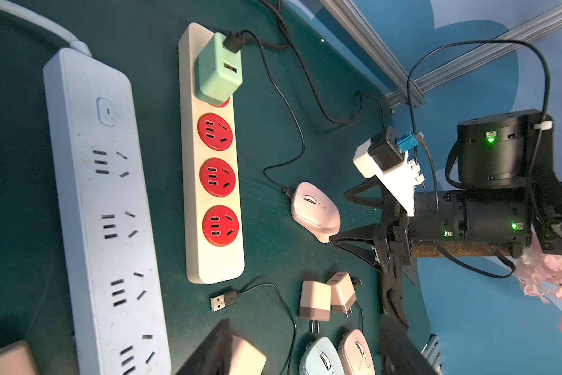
**Sorting objects by depth in ascending order, with depth measured from the camera, which comes last, the mouse or the beige power strip?**
the mouse

**Suppose something hits the mouse on the side next to the charger. Does the mouse move right or left in the image?**
right

**Suppose a cable pulls the mouse and the charger toward the lens at the same speed. Does the mouse arrive first?**
no

**Which side of the mouse, left or right from the camera's view, is nearer to the charger for a hand to reach in?**
left

**In a Cartesian frame with y pointing up over the image, would subtracting the y of the charger from the y of the beige power strip give a negative or positive number?**
negative

